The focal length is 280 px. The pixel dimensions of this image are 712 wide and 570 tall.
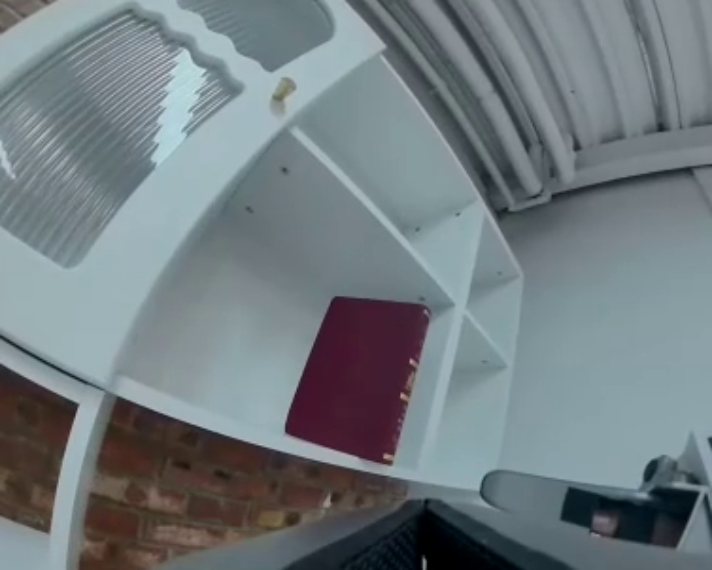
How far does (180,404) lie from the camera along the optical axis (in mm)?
220

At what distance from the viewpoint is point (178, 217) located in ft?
0.78

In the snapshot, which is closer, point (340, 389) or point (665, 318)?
point (340, 389)

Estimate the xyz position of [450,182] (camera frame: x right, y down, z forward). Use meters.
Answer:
(0.213, -0.253, 0.664)

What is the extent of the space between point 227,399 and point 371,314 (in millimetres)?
281

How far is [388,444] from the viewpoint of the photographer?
303 millimetres

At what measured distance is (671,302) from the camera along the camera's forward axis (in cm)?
64.5

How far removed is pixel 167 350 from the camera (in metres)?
0.42

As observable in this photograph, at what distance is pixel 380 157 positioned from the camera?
0.69 metres

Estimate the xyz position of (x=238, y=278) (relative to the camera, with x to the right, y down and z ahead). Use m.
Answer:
(-0.206, -0.016, 0.516)

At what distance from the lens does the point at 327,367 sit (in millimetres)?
396

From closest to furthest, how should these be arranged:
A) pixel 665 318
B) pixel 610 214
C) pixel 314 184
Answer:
pixel 314 184, pixel 665 318, pixel 610 214

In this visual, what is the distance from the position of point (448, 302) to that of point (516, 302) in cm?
36.5

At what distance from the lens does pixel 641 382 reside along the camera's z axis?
0.59 meters

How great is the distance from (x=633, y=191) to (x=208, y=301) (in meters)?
1.74

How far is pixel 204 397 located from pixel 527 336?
110.2cm

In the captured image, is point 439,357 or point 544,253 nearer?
point 439,357

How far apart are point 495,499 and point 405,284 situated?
422 millimetres

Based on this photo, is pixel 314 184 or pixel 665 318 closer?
pixel 314 184

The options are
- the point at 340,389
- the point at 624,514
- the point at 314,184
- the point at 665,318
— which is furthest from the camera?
the point at 665,318

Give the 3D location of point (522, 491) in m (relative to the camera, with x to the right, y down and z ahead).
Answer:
(0.086, 0.108, 0.107)

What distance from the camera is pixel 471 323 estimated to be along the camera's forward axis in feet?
1.77

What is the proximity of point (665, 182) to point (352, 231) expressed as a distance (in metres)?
1.60
